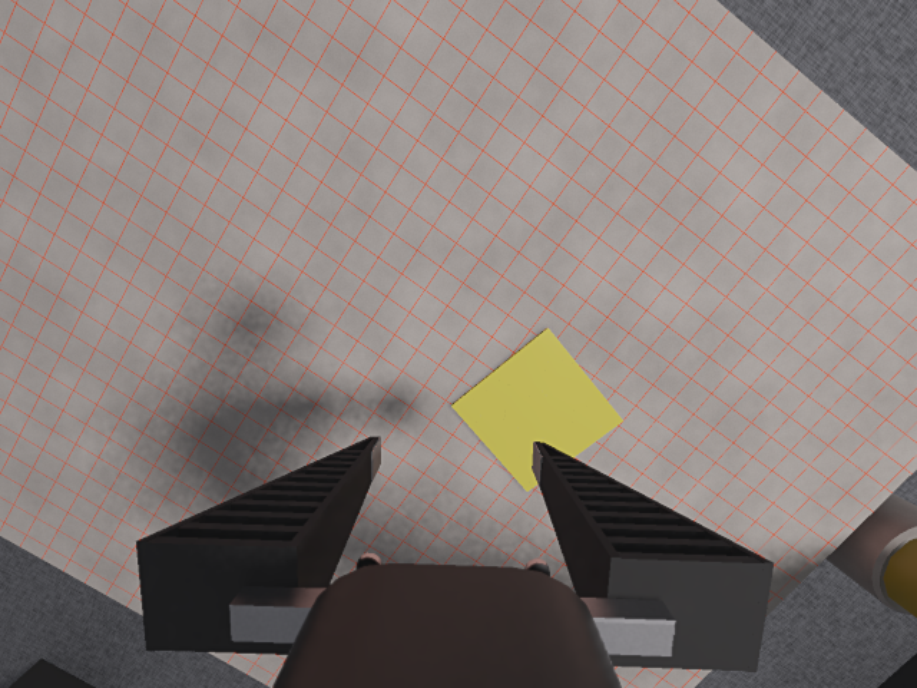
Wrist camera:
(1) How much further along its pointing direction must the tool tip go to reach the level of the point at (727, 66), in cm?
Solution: Approximately 13.5 cm
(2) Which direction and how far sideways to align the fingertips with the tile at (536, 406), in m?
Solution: Right 0.065 m
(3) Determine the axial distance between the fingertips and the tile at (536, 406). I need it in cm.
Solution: Approximately 14.3 cm
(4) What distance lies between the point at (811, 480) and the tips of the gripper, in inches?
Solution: Approximately 13.9 in
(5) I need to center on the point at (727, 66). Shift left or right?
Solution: Right
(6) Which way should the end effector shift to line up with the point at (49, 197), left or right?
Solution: Left
